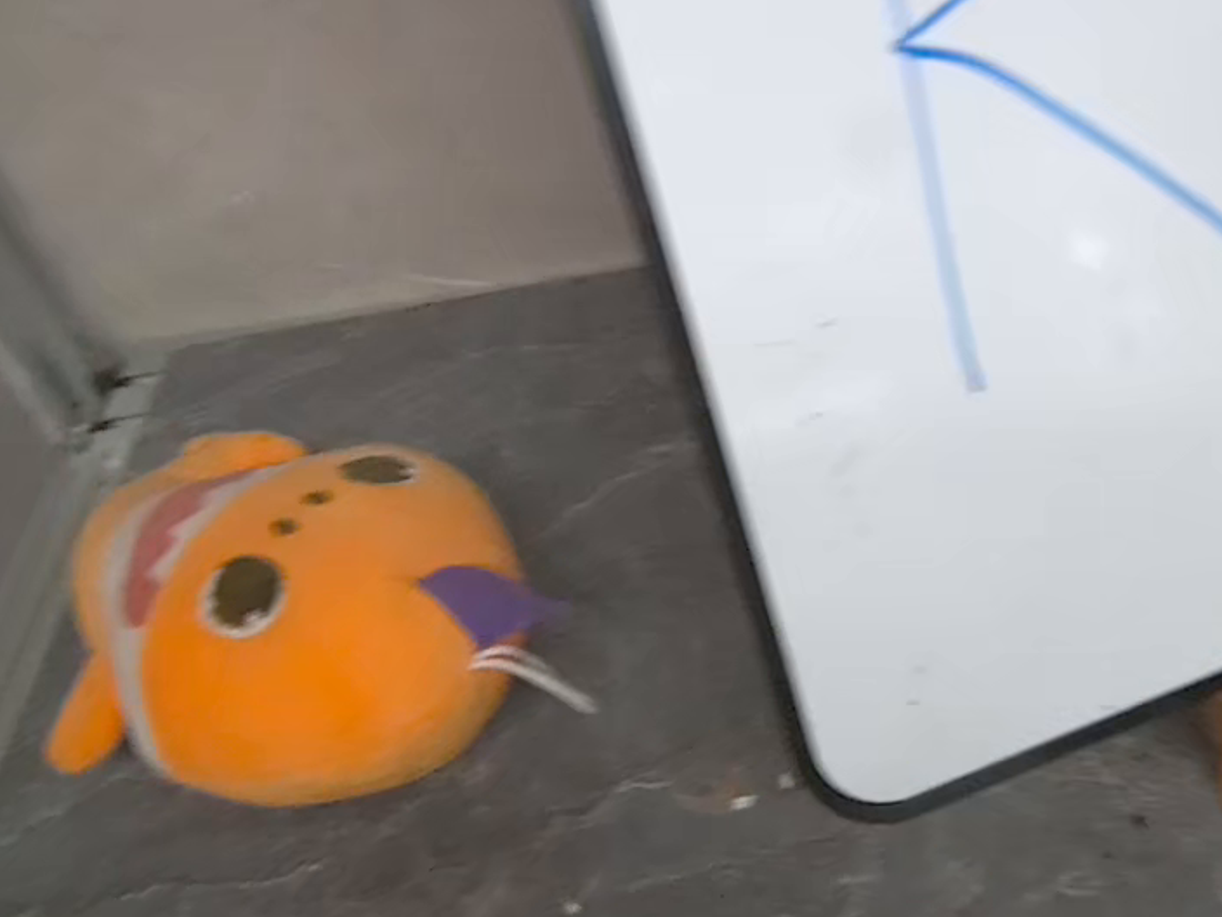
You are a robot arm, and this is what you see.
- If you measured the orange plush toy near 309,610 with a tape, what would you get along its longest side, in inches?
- 5.4 in
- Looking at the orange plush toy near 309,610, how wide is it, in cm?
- 9.7 cm
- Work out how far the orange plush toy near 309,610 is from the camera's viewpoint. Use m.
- 0.314 m
